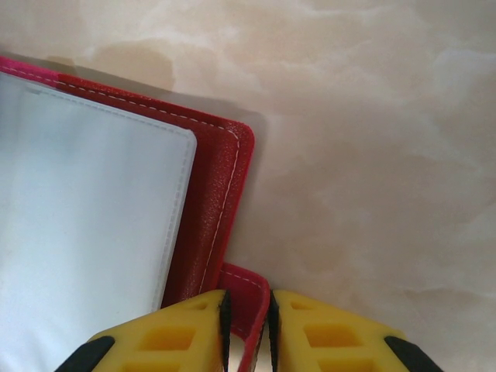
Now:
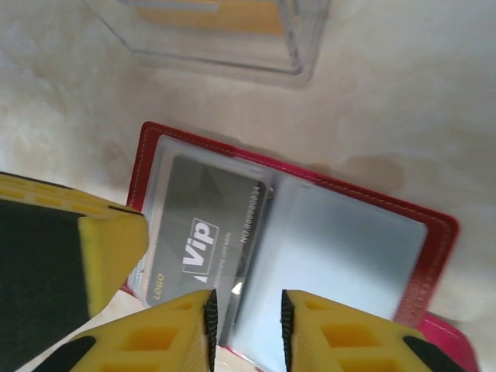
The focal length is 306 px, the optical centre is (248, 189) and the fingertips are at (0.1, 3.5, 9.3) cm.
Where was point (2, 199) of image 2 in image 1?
out of view
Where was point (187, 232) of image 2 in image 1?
out of view
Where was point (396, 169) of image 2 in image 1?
[162, 63]
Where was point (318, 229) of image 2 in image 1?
[52, 147]
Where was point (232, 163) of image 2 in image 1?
out of view
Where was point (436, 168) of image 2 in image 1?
[212, 61]
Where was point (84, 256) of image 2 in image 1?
out of view
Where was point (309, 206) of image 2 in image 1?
[41, 118]
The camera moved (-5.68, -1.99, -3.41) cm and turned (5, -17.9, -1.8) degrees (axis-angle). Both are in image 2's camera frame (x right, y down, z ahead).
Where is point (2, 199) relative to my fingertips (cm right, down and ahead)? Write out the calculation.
Match in image 1: out of view, so can't triangulate
Depth by eye: about 8.7 cm
Right of the camera = (x - centre x) * depth / focal length = (2 - 248) * 8.7 / 306 = -7.0 cm
Down from the camera = (y - centre y) * depth / focal length = (199 - 189) * 8.7 / 306 = 0.3 cm
From the fingertips = (right, down, depth) - fingertips = (-7.0, 0.3, 8.7) - (0.1, 3.5, 9.3) = (-7.1, -3.2, -0.6) cm
Would closing now pinch that exact spot? no
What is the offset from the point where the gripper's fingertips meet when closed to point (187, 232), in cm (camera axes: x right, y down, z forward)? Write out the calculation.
Match in image 1: out of view, so can't triangulate
Depth by eye: about 16.0 cm
Right of the camera = (x - centre x) * depth / focal length = (187 - 248) * 16.0 / 306 = -3.2 cm
Down from the camera = (y - centre y) * depth / focal length = (232 - 189) * 16.0 / 306 = 2.2 cm
From the fingertips = (right, down, depth) - fingertips = (-3.2, 2.2, 16.0) - (0.1, 3.5, 9.3) = (-3.3, -1.3, 6.7) cm
Would closing now pinch that exact spot? no
